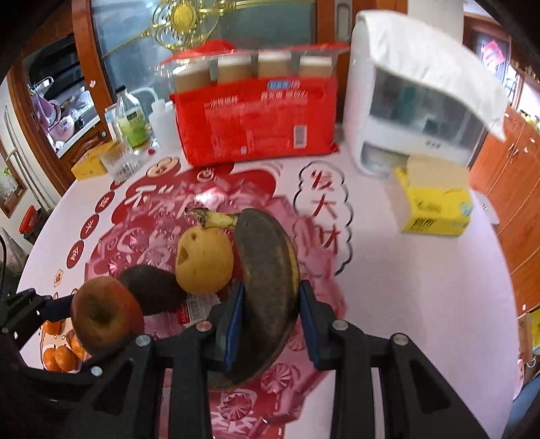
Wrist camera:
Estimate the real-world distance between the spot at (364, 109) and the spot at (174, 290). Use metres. 0.340 meters
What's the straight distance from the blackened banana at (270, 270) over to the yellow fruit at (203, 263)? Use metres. 0.094 meters
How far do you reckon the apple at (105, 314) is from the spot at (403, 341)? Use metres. 0.169 meters
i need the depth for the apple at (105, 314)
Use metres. 0.097 meters
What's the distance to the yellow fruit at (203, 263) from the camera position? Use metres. 0.180 meters
